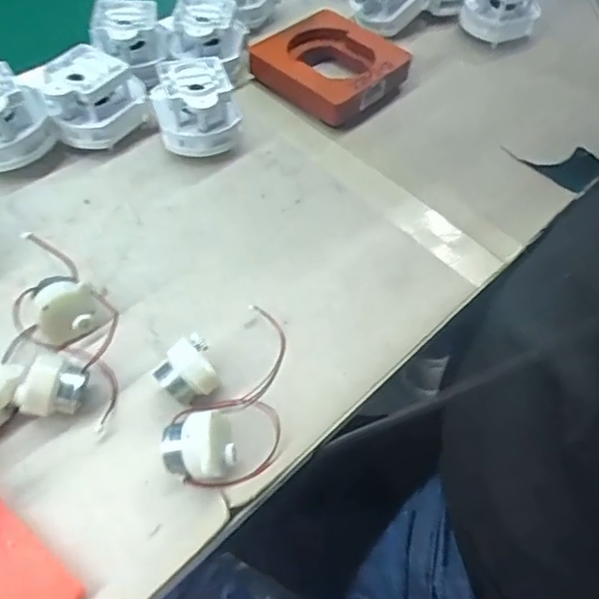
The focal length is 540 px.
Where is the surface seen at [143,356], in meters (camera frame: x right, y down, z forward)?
(-0.088, 0.032, 0.305)

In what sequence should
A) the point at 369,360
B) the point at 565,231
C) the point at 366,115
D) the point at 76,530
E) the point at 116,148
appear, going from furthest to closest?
the point at 366,115 > the point at 116,148 > the point at 565,231 > the point at 369,360 > the point at 76,530

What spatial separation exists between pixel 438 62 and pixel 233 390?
36.4cm

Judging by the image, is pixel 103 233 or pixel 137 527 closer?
pixel 137 527

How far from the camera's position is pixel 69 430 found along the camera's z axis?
0.912 feet

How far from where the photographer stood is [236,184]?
38.4cm

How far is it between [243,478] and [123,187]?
0.719 feet

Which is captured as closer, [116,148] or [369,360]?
[369,360]

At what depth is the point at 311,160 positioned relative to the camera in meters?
0.409

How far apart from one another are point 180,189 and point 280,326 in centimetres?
13.0

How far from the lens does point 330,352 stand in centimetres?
31.9

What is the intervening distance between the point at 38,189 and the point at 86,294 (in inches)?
4.60

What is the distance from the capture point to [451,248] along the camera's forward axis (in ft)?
1.200

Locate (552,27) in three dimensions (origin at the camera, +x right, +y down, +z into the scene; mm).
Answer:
(240, -258, 515)

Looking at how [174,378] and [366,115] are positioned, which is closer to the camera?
[174,378]

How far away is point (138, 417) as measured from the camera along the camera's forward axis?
0.934 ft

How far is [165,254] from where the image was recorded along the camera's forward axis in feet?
1.139

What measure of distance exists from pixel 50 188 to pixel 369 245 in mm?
219

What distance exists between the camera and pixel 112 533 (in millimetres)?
252

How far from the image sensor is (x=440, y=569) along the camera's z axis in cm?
39.4

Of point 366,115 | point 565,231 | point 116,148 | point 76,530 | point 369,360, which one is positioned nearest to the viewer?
point 76,530

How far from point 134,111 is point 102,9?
85mm

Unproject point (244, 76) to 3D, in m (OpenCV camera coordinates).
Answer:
(-0.045, -0.184, 0.446)
